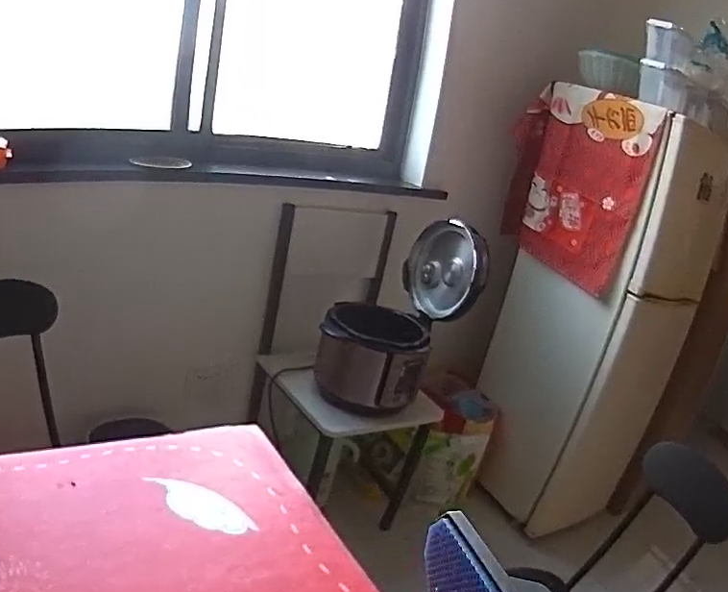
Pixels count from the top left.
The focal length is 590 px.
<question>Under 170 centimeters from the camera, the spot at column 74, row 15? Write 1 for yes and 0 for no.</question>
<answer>1</answer>
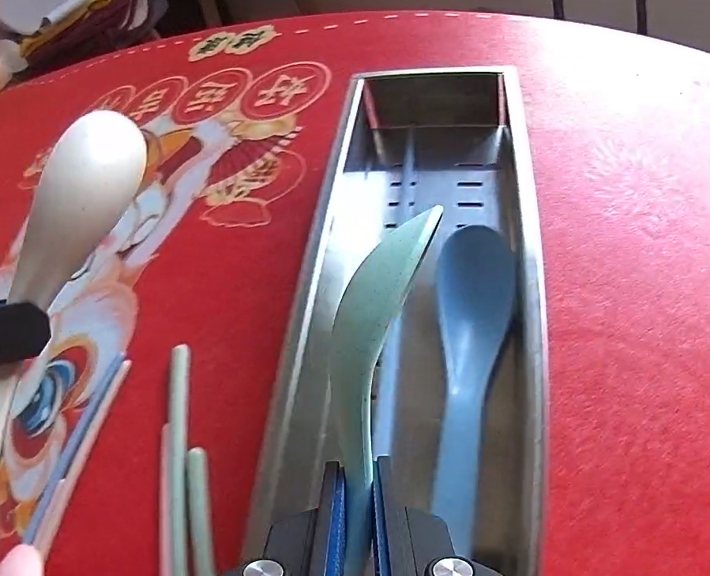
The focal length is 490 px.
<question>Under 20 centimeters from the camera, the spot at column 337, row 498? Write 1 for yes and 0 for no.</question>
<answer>1</answer>
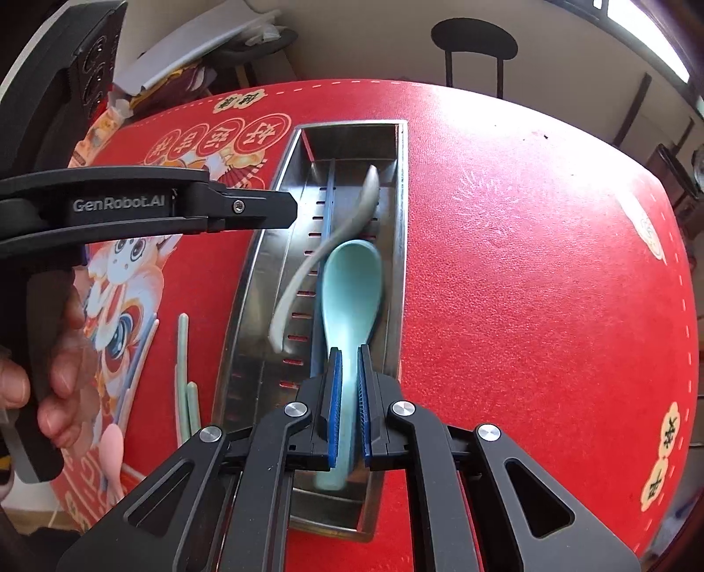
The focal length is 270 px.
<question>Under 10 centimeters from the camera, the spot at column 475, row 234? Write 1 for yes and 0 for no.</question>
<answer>0</answer>
